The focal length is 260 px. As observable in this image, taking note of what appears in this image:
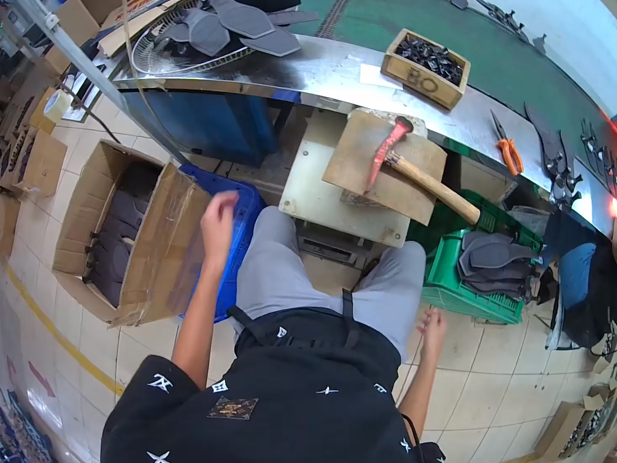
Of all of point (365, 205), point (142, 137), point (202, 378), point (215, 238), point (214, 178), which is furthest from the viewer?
point (142, 137)

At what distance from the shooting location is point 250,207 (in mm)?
950

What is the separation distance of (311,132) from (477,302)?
25.55 inches

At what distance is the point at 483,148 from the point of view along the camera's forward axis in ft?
1.46

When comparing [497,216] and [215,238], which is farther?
[497,216]

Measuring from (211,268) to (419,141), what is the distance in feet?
1.42

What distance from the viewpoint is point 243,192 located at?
3.087 feet

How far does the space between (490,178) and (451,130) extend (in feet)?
3.96

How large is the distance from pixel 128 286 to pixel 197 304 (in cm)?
23.6

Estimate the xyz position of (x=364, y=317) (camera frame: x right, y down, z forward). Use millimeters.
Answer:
(113, 172, 489)

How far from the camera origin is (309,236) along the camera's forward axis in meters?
1.08

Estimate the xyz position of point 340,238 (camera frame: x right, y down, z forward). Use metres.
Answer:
(0.121, 0.027, 0.978)

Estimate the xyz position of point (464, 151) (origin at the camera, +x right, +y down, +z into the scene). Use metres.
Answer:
(0.506, -0.262, 0.699)

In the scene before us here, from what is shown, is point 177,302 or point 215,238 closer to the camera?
point 215,238

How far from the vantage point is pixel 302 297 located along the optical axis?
0.52 m

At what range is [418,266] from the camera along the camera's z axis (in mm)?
641

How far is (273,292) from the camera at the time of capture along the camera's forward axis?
20.65 inches

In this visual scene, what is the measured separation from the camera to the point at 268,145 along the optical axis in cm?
105.1

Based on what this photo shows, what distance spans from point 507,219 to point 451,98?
46.4 cm

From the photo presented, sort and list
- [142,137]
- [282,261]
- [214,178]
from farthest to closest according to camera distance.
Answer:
[142,137], [214,178], [282,261]

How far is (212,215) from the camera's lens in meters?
0.47

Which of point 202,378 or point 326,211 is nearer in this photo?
point 202,378

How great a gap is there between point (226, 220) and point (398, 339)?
1.418 feet
